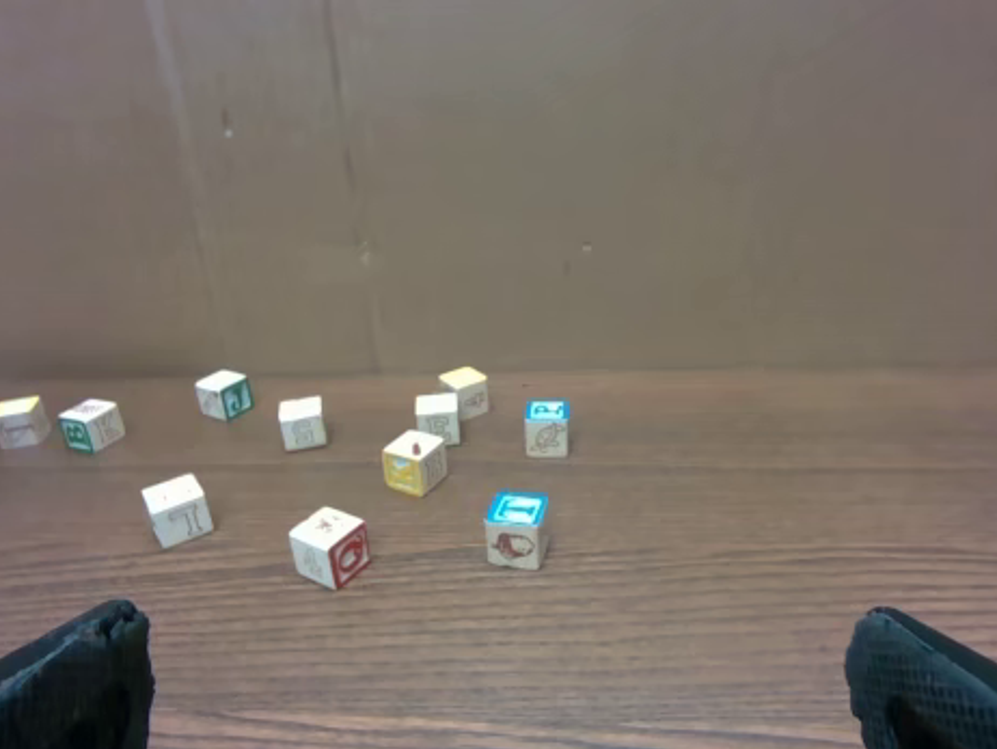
From the lens, the bee cube near (514, 521) is about 38cm away.
Measured along the approach axis, the fingertips are short of the wooden cube near (329, 540) by 24cm.
The sideways correction needed to align the end effector with the wooden cube near (329, 540) is 10cm left.
